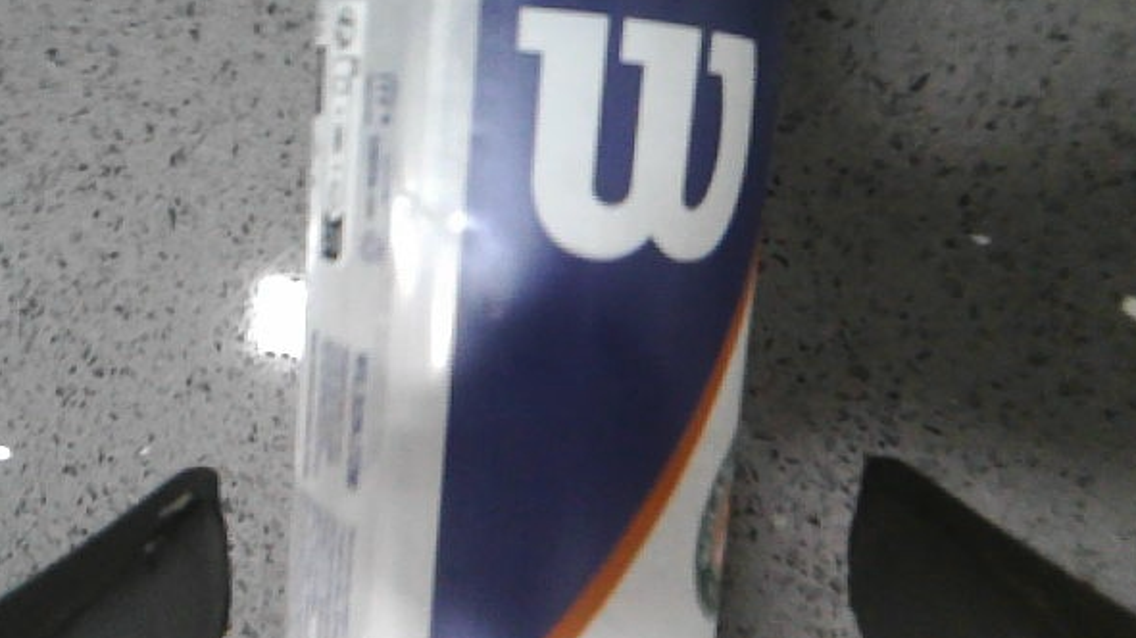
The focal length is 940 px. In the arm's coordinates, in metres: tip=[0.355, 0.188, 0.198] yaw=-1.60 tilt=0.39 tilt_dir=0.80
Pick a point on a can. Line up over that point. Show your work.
Can: pixel (552, 10)
Spot straight below the gripper: (585, 508)
Offset right in the image ≈ -0.002 m
Offset up in the image ≈ 0.064 m
Image right, in the arm's axes = (cos(yaw), sin(yaw)) = (cos(-1.60), sin(-1.60)) = (-0.029, -1.000)
Image up, in the arm's axes = (-sin(yaw), cos(yaw)) = (1.000, -0.029)
Move = offset right · image right + offset up · image up = -0.002 · (-0.029, -1.000) + 0.064 · (1.000, -0.029) = (0.064, 0.000) m
Target = tip + move = (0.355, 0.188) + (0.064, 0.000) = (0.419, 0.188) m
Distance to move = √(0.064² + 0.000²) = 0.064 m
Already lined up (within 0.02 m)? 0.064 ≥ 0.02, so no
